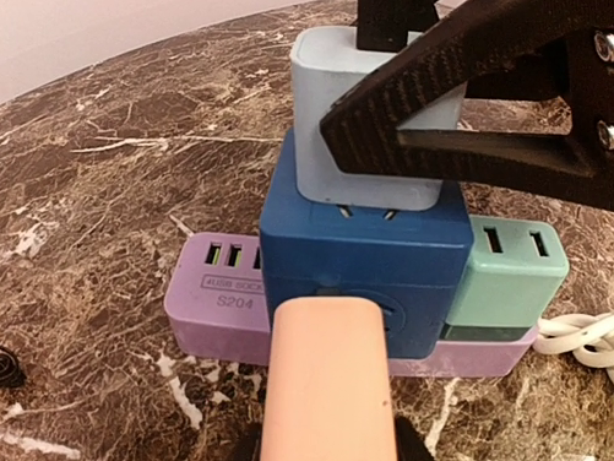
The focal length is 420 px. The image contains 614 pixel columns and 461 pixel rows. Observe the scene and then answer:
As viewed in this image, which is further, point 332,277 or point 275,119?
point 275,119

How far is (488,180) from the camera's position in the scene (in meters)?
0.087

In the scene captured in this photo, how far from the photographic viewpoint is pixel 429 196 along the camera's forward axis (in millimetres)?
108

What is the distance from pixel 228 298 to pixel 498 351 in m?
0.112

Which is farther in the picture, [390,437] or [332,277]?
[332,277]

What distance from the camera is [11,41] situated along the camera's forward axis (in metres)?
0.349

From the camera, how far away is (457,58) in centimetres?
7.0

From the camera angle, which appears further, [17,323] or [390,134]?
[17,323]

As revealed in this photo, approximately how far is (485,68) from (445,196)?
0.049m

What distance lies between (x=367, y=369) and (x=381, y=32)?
74 millimetres

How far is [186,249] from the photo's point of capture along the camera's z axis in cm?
18.3

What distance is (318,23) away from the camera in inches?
19.88

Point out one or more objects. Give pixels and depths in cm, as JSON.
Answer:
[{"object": "blue block", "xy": [353, 261], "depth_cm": 11.1}, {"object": "peach plug", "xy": [327, 397], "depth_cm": 7.8}, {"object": "strip", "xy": [213, 299], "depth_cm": 16.6}]

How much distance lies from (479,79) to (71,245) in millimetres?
226

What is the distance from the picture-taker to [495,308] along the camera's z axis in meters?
0.135

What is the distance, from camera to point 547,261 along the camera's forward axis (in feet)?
0.404

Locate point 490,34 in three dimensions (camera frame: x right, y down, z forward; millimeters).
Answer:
(33, -35, 64)

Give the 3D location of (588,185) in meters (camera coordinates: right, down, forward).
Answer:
(0.062, -0.009, 0.077)
